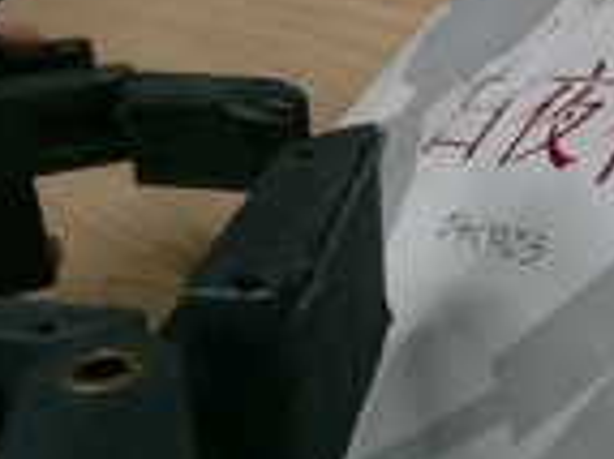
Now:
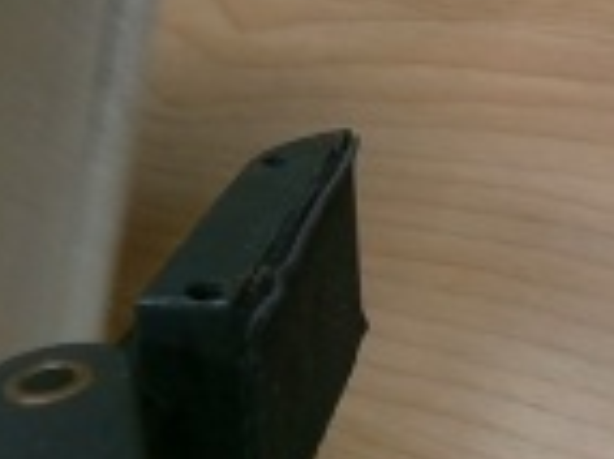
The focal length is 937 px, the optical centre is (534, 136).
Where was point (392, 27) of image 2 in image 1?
out of view
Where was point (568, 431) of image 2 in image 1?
out of view
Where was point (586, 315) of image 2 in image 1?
out of view
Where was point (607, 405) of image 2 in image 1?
out of view
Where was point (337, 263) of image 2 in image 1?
on the gripper
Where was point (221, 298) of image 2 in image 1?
on the gripper
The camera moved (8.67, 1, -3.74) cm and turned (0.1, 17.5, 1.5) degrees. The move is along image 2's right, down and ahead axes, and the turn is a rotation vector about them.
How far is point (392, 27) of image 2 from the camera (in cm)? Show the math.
Match in image 1: out of view, so can't triangulate
Depth ≈ 20.8 cm
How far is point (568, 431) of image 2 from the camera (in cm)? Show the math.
Match in image 1: out of view, so can't triangulate
Depth ≈ 14.0 cm
